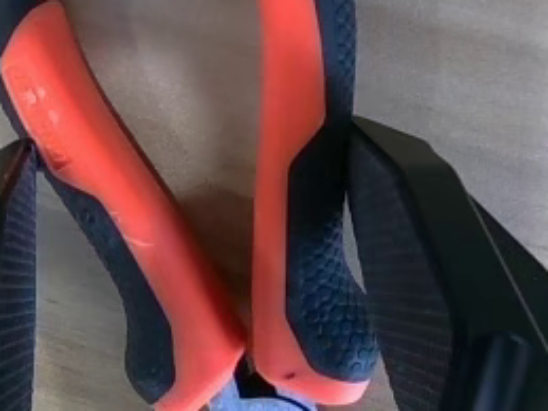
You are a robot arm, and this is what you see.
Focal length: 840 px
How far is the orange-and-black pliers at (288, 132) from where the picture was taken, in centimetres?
12.6 centimetres.

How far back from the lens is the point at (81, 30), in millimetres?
143 millimetres.

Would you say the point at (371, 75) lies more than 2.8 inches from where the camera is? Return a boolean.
True

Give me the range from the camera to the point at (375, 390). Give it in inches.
6.3 inches.

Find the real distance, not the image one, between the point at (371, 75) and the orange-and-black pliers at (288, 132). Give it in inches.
1.0 inches.

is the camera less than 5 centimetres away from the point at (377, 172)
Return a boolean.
False

